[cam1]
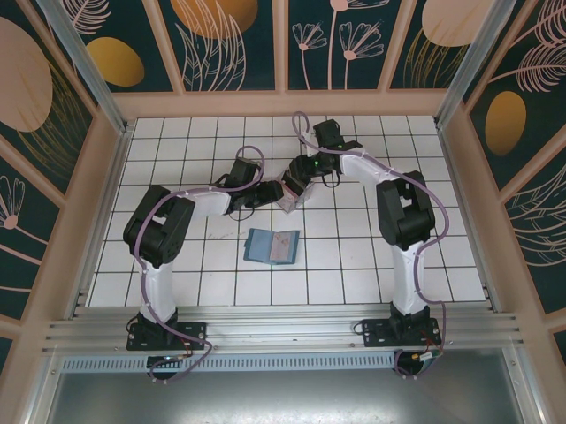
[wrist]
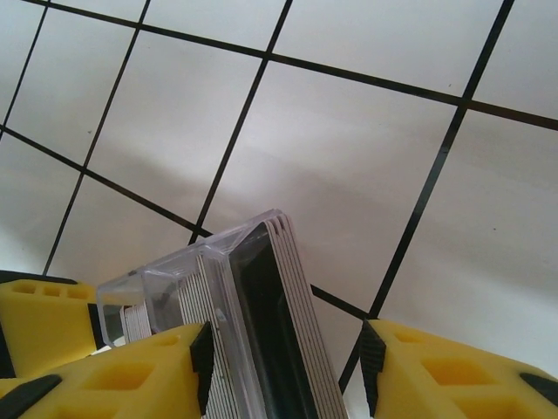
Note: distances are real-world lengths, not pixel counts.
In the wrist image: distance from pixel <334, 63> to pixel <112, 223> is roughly 158 mm
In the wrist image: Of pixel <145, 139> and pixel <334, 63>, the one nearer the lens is pixel <334, 63>.
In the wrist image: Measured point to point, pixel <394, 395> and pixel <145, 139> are 193 mm apart.
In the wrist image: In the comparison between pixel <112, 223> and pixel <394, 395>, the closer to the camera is pixel <394, 395>.
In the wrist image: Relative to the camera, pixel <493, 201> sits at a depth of 136 mm.
